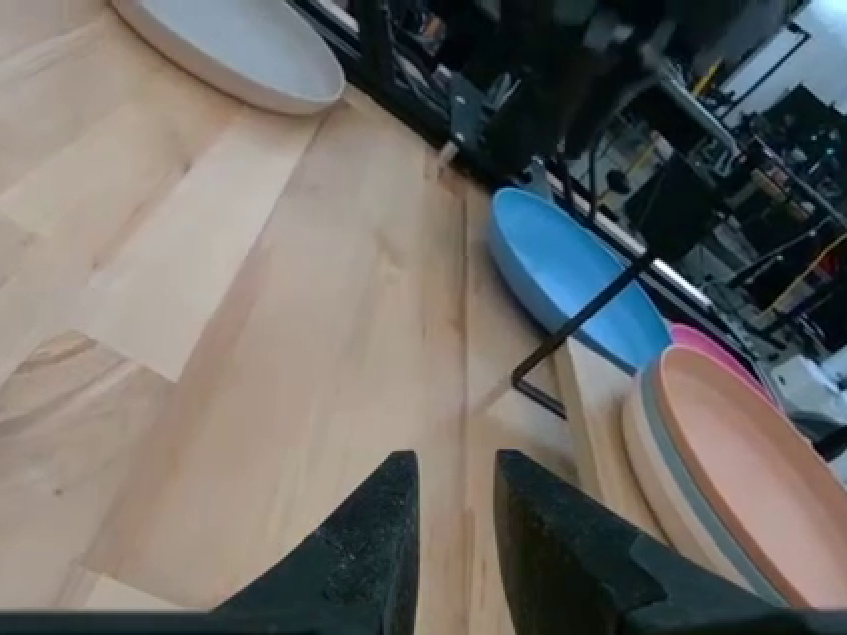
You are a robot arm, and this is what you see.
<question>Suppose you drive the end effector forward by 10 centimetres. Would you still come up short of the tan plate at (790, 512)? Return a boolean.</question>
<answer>true</answer>
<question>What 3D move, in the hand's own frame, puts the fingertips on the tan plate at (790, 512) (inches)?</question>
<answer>right: 7.8, down: 5.5, forward: 7.9</answer>
